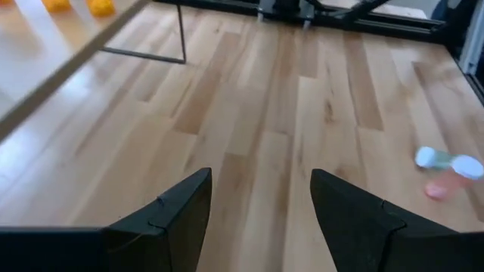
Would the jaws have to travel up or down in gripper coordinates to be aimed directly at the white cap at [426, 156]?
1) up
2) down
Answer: 2
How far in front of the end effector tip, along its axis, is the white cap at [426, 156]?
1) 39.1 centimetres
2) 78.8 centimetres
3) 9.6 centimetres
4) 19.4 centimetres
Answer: 4
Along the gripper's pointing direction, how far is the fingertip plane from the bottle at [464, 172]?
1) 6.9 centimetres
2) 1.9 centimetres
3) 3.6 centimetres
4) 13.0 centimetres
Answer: 4
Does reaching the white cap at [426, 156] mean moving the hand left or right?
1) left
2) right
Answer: 2
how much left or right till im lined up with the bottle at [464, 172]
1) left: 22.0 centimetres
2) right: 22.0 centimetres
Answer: 2
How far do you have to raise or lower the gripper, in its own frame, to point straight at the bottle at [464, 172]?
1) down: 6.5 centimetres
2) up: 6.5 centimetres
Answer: 1
